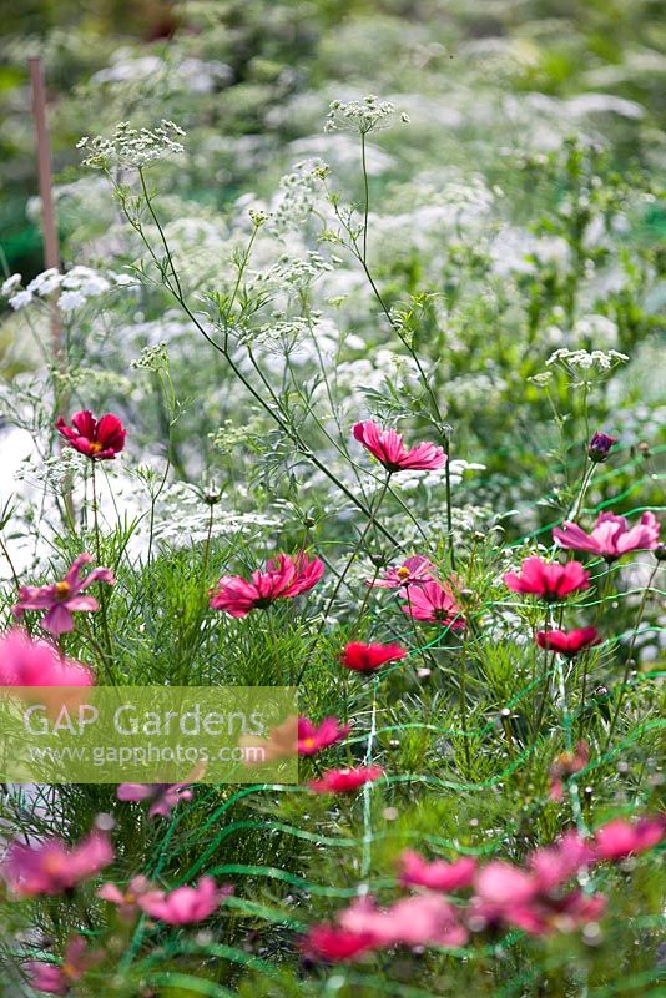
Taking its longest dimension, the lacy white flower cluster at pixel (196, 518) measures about 0.4 feet.
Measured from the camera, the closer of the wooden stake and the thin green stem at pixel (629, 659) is the thin green stem.
